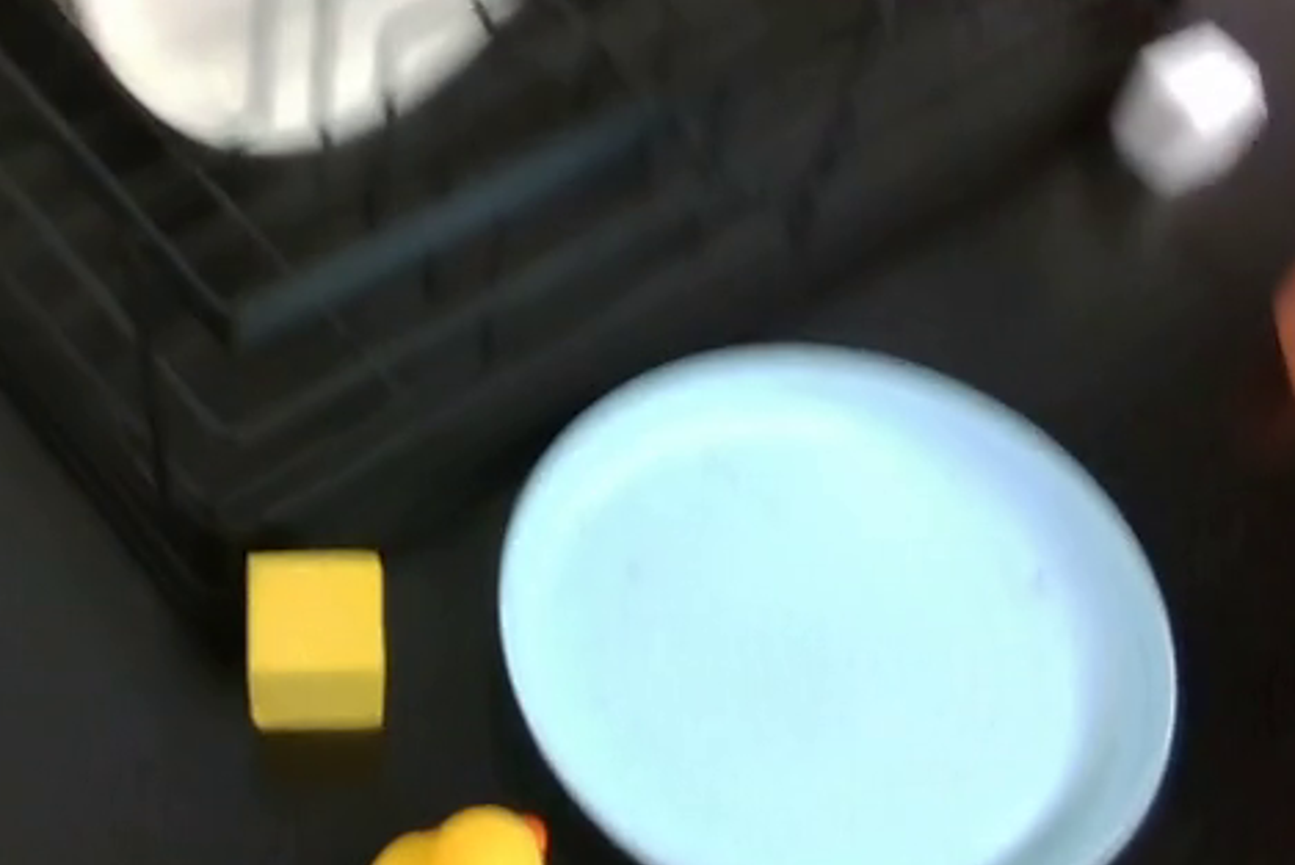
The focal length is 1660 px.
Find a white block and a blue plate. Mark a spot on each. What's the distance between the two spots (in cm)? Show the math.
White block: at (1191, 111), depth ~ 58.9 cm
Blue plate: at (840, 653), depth ~ 49.1 cm
Offset across the image ~ 23.6 cm
Depth offset = 58.9 - 49.1 = 9.8 cm
Distance = sqrt(offset across the image**2 + depth offset**2) = sqrt(23.6**2 + 9.8**2) = 25.6 cm
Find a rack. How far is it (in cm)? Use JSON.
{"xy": [263, 349], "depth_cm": 53.3}
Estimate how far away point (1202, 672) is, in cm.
49.5
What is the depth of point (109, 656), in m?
0.483
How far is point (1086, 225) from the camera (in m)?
0.595
